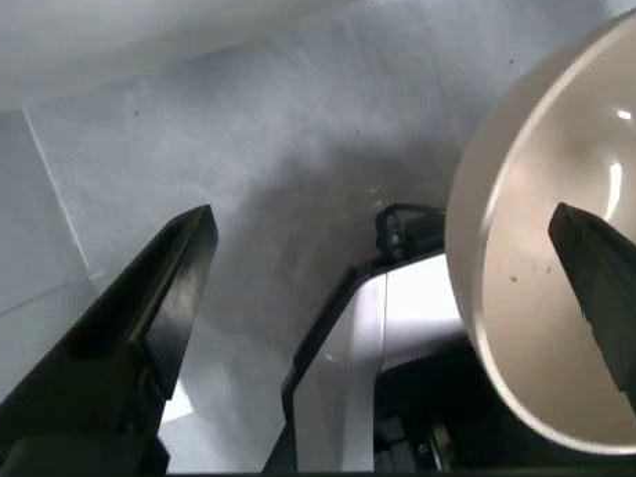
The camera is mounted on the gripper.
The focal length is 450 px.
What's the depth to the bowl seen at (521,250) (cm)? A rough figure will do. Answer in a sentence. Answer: The range from the camera to the bowl seen at (521,250) is 20 centimetres.
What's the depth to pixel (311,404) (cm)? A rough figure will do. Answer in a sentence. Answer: The range from the camera to pixel (311,404) is 47 centimetres.
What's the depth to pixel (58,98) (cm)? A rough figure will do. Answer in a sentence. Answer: The range from the camera to pixel (58,98) is 59 centimetres.
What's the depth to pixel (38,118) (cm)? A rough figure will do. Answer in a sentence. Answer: The range from the camera to pixel (38,118) is 59 centimetres.
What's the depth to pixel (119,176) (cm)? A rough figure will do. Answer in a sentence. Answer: The range from the camera to pixel (119,176) is 61 centimetres.
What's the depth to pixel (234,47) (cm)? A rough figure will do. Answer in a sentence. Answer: The range from the camera to pixel (234,47) is 58 centimetres.
